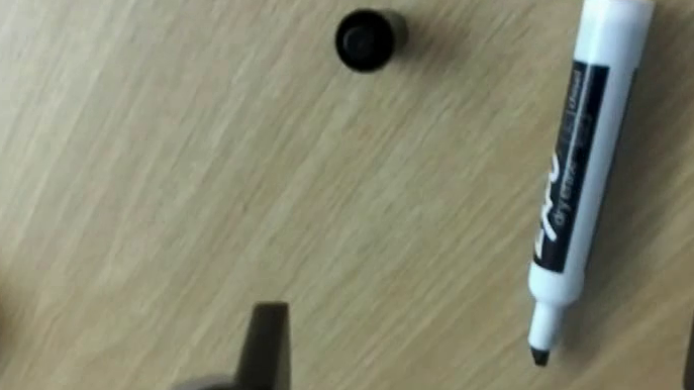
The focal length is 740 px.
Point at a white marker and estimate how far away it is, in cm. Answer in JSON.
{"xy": [617, 14], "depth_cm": 19.3}
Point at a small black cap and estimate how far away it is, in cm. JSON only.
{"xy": [370, 29], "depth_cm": 20.8}
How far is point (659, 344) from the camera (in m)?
0.243
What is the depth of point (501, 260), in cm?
24.9
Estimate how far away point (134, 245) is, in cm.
29.6
